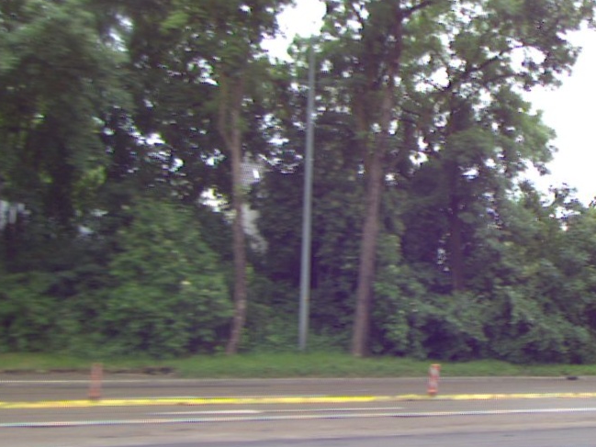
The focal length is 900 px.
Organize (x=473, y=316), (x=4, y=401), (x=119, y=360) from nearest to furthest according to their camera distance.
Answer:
(x=4, y=401)
(x=119, y=360)
(x=473, y=316)

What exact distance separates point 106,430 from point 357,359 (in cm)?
1531

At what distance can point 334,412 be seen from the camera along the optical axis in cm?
1381

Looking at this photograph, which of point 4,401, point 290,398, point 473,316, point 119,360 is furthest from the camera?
point 473,316

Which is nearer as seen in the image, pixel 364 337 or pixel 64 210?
pixel 364 337

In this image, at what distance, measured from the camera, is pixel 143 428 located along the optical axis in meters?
11.2

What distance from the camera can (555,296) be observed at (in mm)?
31700

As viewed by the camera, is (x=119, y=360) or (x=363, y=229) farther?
(x=363, y=229)

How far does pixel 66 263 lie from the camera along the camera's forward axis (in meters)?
25.7

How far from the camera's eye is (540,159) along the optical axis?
118 feet

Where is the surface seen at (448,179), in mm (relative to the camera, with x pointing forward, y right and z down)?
(31716, 5299, -1486)

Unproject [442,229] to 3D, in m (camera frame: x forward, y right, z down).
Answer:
(33.87, 5.43, 0.17)

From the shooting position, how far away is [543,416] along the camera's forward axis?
45.3ft

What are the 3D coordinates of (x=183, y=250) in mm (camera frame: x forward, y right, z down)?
(26125, -3189, 746)

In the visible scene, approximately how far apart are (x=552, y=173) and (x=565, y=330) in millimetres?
11995

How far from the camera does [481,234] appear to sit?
101ft

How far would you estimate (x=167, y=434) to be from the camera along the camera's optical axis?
10.8m

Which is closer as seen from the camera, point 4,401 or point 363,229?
point 4,401

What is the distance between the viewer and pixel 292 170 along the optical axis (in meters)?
30.9

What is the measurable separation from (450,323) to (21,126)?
17341 millimetres

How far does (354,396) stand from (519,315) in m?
14.2

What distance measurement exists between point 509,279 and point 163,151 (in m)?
12.5

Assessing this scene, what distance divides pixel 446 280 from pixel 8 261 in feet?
46.5
